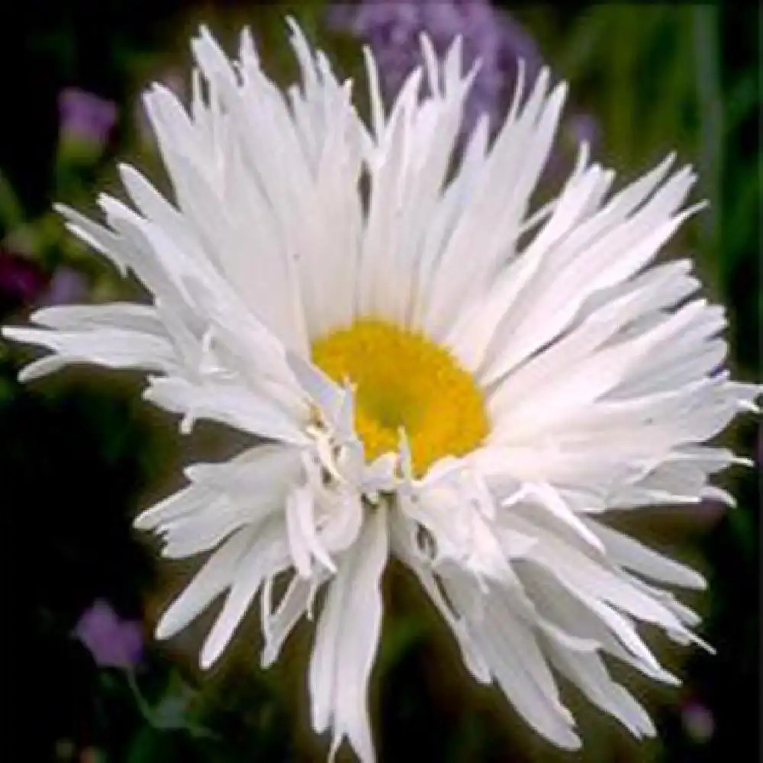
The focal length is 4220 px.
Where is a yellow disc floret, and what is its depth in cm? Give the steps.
Pixel: (405, 391)
Endpoints: (330, 333), (475, 446)
Size in pixels = sqrt((475 - 330)**2 + (446 - 333)**2) = 184 px
True size ~ 2.6 cm
Distance = focal length * true size / size in pixels = 4220 * 2.6 / 184 = 59.6 cm
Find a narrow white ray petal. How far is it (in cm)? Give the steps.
Pixel: (517, 666)
Endpoints: (453, 579), (572, 748)
Size in pixels = sqrt((572 - 453)**2 + (748 - 579)**2) = 207 px
True size ~ 2.7 cm
Distance = focal length * true size / size in pixels = 4220 * 2.7 / 207 = 55.0 cm
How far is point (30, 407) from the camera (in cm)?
60.5
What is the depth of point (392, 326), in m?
0.598
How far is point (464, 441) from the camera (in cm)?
58.1
